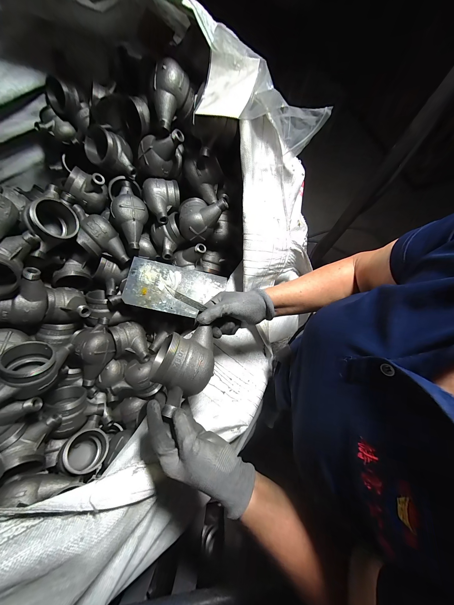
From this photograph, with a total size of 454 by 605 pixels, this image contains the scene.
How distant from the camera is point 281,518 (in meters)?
0.253

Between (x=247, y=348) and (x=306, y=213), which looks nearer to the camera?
(x=247, y=348)

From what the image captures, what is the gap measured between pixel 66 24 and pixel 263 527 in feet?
3.100

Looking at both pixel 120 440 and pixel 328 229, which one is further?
pixel 328 229

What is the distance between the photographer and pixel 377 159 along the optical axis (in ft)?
4.001

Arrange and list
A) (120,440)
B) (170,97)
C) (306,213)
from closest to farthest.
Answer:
(170,97)
(120,440)
(306,213)

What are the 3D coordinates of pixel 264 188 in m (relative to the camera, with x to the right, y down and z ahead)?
(0.079, -0.242, 0.462)

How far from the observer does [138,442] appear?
0.370m

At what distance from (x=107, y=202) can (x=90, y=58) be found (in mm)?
357

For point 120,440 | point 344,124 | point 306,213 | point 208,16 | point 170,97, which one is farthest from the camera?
point 306,213

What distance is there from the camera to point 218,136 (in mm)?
441

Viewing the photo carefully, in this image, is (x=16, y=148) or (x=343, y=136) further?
(x=343, y=136)

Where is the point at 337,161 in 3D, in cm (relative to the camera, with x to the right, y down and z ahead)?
(61.4, -78.2, 120.8)

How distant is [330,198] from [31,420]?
1.773 m

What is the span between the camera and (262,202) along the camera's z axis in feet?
1.518

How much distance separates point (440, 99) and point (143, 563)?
48.92 inches

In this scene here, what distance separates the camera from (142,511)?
0.323 meters

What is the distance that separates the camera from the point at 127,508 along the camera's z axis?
0.303 meters

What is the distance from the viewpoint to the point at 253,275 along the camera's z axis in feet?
1.615

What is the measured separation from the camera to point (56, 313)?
48.1cm

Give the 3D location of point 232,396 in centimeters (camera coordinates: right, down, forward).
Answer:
(1.1, 19.6, 45.4)

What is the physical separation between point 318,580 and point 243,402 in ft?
0.807

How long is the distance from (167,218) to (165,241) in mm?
53
